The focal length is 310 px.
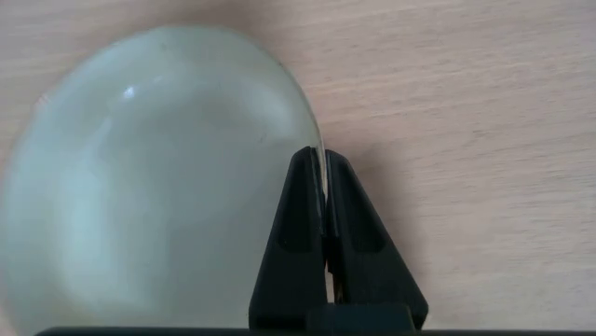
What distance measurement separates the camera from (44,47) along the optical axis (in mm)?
172

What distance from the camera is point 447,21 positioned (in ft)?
0.44

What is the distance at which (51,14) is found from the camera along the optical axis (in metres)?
0.17

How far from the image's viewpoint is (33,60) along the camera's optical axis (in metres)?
0.17

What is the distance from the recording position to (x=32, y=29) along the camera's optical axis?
0.573ft

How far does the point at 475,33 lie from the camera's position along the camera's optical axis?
131 mm

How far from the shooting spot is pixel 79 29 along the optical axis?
0.17 metres

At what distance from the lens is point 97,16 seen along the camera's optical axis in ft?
0.56

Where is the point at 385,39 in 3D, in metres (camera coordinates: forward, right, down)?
(0.143, 0.042, -0.060)

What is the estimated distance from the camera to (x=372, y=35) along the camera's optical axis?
0.470 feet
